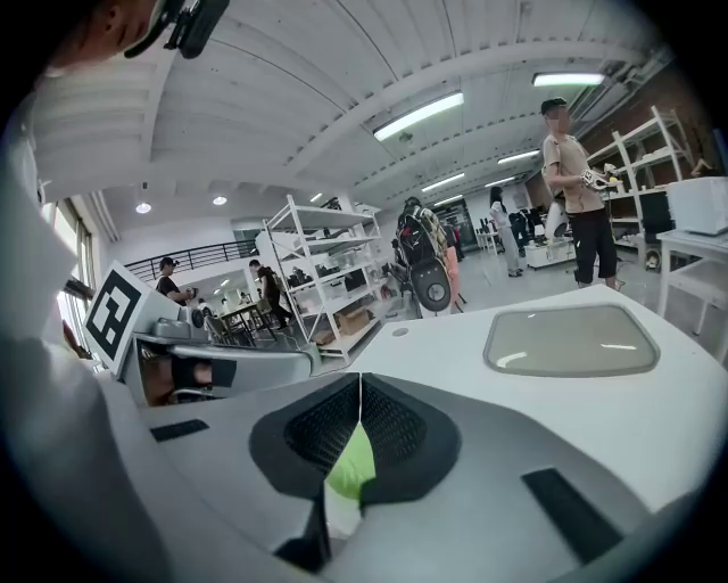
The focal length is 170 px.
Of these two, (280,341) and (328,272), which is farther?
(280,341)

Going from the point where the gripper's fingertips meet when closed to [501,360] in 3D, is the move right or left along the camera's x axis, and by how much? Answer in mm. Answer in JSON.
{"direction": "right", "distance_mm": 279}

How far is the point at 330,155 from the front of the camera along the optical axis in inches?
94.20

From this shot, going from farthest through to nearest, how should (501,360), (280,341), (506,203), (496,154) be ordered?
(506,203) > (496,154) > (280,341) > (501,360)

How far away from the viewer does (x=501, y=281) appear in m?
2.525

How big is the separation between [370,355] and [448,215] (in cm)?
573.0

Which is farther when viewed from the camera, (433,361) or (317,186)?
(317,186)

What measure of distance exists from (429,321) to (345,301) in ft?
5.216

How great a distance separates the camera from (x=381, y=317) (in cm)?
246.6

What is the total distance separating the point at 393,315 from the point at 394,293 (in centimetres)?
140.7

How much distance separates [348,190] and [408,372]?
404.9 cm

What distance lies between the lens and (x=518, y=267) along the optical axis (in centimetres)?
247.9

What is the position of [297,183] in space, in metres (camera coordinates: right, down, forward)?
(-1.108, -1.768, 2.564)

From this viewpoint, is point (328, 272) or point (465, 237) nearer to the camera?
point (328, 272)

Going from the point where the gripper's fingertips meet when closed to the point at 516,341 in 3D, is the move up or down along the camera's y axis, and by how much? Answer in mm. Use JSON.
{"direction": "down", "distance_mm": 64}

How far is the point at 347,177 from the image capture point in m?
3.279

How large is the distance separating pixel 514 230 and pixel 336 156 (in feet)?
14.556

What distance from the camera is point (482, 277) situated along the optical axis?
3111 mm

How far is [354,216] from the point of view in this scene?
2.770m

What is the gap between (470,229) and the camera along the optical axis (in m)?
4.678

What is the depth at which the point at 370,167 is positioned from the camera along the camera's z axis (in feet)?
10.357

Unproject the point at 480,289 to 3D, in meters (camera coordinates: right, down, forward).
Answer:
(2.004, 0.032, 2.593)

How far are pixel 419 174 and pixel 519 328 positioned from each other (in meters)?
4.872

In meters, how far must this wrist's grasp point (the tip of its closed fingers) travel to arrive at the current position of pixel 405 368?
0.327

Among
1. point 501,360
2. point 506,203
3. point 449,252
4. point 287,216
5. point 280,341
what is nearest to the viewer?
point 501,360

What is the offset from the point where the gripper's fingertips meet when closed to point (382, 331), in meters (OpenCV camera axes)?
(0.081, 0.109, 0.514)

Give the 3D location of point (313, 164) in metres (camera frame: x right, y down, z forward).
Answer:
(-0.836, -2.094, 2.498)
